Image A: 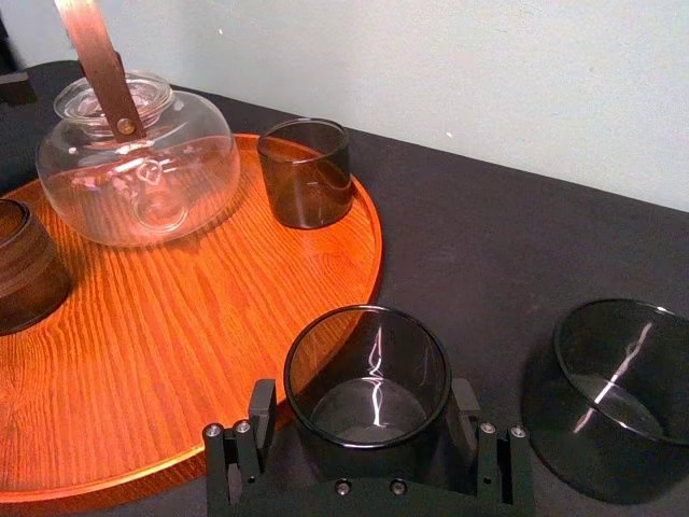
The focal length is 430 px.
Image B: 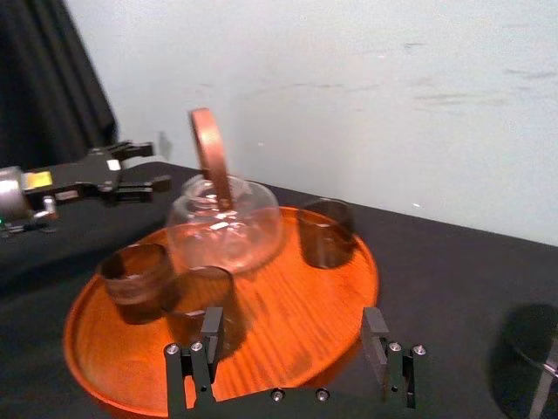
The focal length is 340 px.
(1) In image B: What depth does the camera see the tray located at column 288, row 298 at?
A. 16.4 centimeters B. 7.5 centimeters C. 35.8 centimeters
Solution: C
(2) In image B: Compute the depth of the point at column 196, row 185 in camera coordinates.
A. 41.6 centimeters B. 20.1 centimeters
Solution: A
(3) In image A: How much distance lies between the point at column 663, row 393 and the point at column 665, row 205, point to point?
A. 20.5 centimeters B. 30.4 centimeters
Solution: A
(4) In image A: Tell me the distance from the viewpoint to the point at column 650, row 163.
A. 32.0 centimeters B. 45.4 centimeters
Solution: A
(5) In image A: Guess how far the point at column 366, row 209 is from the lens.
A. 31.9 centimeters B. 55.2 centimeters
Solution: A
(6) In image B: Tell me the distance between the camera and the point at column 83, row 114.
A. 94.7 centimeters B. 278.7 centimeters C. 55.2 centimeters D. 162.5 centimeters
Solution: A
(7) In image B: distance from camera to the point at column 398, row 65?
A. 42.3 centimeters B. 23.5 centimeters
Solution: A
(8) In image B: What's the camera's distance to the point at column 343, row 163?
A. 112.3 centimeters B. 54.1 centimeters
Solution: B
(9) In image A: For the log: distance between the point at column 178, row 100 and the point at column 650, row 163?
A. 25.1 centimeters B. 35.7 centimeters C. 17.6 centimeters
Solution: B
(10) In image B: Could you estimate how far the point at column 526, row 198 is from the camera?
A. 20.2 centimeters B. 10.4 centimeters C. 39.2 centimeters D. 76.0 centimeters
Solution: C
